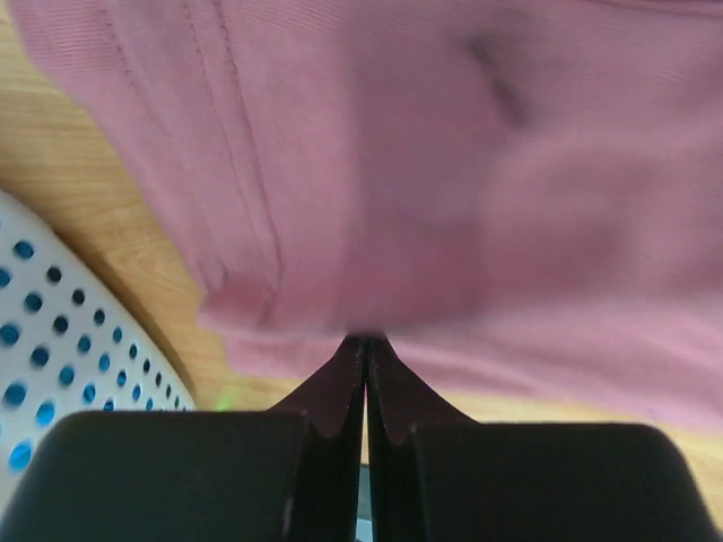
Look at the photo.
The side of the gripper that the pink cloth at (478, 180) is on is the right.
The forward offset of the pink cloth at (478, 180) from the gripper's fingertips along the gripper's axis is 0.8 centimetres.
